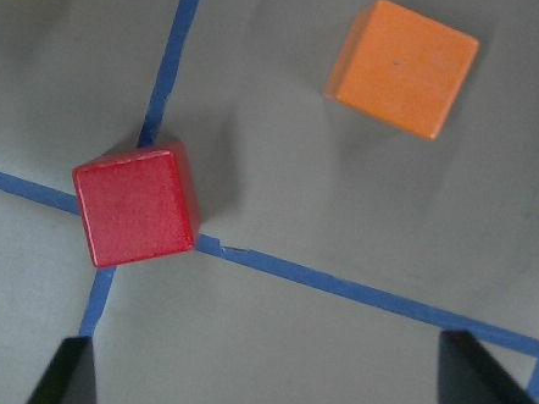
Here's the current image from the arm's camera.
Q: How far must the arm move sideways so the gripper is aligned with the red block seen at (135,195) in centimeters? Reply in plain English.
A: 5.1 cm to the left to line up with the red block seen at (135,195).
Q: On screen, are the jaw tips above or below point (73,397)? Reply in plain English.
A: The jaw tips appear above point (73,397) in the picture.
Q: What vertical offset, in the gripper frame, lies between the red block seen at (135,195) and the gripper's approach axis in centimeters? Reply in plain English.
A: Estimate: 2.1 cm up.
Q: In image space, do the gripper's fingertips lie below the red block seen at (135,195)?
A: Yes.
